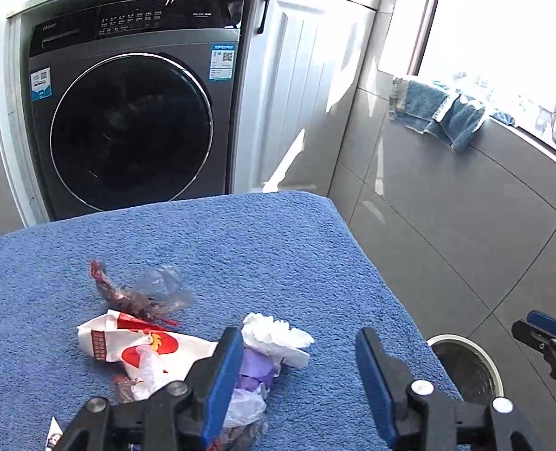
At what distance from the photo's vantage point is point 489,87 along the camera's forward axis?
1.894 ft

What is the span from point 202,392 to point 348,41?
3.252ft

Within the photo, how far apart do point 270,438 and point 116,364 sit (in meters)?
0.150

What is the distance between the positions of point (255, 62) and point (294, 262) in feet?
2.159

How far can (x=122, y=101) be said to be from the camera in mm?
607

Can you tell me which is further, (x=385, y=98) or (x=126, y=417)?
(x=385, y=98)

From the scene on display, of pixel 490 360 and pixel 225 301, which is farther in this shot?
pixel 490 360

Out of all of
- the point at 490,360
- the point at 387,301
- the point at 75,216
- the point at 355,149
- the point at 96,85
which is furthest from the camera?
the point at 355,149

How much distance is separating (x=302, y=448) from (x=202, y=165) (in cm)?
78.1

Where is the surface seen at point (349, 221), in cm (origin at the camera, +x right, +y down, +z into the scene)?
(27.0, -1.8, 106.5)

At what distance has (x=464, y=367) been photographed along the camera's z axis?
505 millimetres

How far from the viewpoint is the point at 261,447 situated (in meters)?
0.170

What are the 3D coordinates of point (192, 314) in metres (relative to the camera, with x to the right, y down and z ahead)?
(-0.085, 0.086, 0.263)

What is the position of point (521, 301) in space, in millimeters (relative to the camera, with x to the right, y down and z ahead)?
(546, 154, 450)

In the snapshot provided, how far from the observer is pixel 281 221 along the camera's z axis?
1.305 feet

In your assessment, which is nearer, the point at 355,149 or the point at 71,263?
the point at 71,263

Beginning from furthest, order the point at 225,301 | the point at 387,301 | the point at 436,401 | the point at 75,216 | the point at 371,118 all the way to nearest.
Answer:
the point at 371,118 > the point at 75,216 > the point at 387,301 > the point at 225,301 > the point at 436,401

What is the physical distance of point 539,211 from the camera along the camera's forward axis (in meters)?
0.401

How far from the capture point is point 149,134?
0.696 metres

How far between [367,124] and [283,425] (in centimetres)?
90.9

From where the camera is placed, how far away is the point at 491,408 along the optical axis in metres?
0.052

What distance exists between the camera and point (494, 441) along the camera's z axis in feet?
0.133

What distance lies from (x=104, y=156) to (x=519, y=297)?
1.103 m
